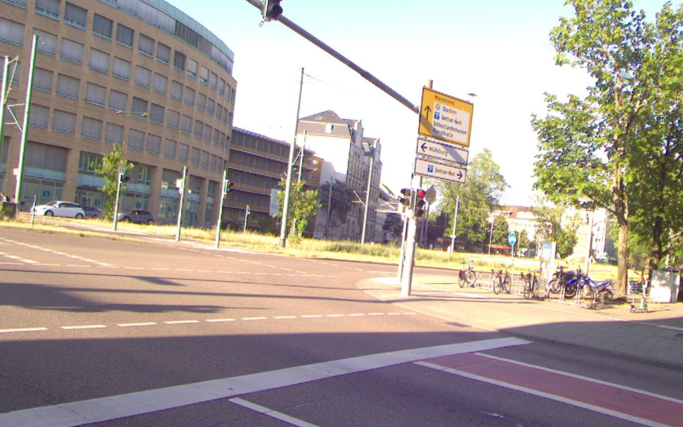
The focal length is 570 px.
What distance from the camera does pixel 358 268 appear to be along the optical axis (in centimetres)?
2774

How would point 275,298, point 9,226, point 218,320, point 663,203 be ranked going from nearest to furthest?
1. point 218,320
2. point 275,298
3. point 9,226
4. point 663,203

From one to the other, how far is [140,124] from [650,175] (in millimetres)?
56490

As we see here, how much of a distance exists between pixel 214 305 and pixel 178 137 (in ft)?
226

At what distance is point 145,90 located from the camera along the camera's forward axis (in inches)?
2787

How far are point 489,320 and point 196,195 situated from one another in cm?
7339

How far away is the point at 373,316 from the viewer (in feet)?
38.8

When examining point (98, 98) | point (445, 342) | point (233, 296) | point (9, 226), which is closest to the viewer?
point (445, 342)

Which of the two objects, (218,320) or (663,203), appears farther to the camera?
(663,203)

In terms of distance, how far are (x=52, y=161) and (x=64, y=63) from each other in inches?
380

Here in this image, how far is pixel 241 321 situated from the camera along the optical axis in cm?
908

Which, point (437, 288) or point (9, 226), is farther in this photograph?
point (9, 226)

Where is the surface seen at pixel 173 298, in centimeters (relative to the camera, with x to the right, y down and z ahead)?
(-302, 149, 1083)

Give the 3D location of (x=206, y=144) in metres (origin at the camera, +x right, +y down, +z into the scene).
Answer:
(-18.35, -9.07, 82.66)

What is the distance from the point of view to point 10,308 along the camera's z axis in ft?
26.5

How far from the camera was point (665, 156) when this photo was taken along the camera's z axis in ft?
103

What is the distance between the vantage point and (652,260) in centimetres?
3216

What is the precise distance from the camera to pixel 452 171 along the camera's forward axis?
1729 centimetres

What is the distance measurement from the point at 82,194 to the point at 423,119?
59.7 m

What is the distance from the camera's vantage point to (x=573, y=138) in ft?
79.2

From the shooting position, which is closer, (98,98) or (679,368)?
(679,368)

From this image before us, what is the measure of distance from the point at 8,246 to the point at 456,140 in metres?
12.7

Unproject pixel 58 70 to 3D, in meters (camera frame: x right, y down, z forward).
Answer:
(-28.15, -13.73, 62.55)
